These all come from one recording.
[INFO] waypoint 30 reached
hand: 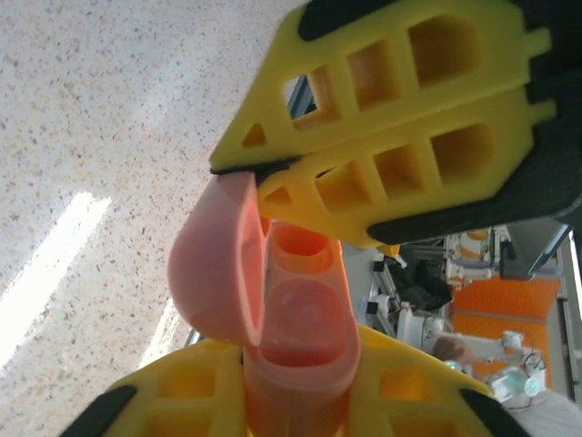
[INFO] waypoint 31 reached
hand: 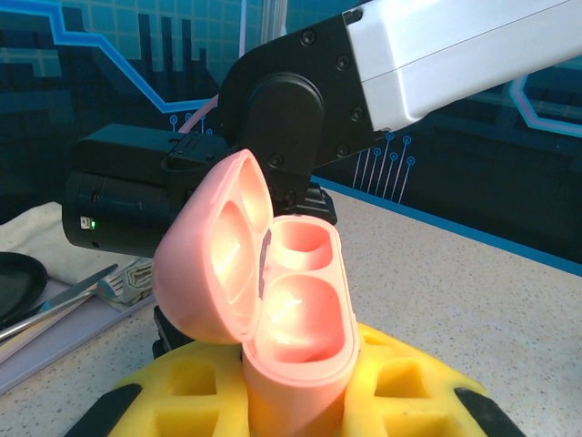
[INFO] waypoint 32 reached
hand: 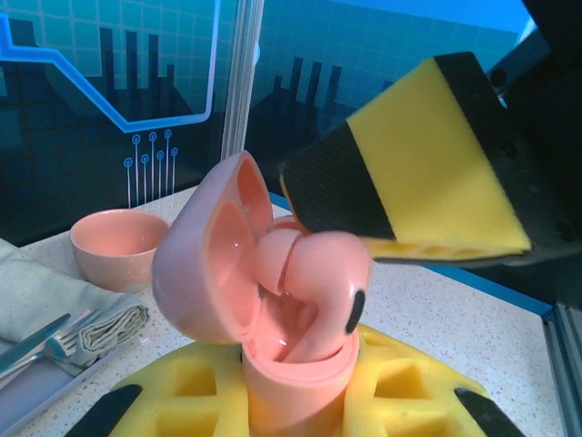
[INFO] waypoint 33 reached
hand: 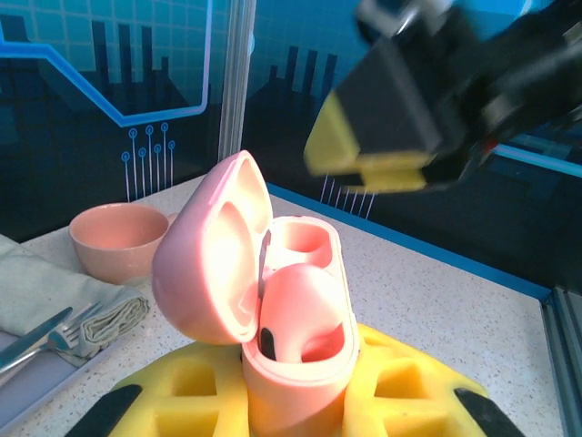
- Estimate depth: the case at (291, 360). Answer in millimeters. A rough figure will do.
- about 69 mm
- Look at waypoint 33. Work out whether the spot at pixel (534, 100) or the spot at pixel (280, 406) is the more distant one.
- the spot at pixel (534, 100)
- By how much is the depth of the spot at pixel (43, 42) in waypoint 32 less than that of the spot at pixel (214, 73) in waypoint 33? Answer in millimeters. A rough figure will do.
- 305 mm
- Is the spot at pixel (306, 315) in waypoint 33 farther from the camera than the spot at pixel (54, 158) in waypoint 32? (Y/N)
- N
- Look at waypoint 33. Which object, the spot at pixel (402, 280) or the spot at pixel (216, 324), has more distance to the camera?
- the spot at pixel (402, 280)
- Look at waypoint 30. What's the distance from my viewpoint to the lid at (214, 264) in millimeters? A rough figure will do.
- about 52 mm
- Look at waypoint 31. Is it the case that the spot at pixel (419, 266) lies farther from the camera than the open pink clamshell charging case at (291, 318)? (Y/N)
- Y
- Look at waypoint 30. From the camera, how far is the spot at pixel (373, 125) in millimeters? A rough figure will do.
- about 65 mm
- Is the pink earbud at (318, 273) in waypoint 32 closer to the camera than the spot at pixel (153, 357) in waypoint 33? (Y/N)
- Y
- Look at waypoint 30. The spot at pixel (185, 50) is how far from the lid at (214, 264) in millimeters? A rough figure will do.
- about 314 mm
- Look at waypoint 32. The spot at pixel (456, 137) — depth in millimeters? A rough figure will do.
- about 88 mm
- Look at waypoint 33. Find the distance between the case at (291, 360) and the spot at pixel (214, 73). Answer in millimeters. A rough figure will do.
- about 770 mm
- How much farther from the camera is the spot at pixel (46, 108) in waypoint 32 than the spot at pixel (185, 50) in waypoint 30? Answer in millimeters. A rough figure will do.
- 158 mm
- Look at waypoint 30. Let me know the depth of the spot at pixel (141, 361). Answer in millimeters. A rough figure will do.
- about 274 mm
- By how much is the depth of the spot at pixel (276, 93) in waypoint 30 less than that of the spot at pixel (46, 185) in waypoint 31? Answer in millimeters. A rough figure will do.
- 444 mm
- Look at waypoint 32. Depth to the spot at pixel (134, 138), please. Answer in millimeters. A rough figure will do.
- about 613 mm
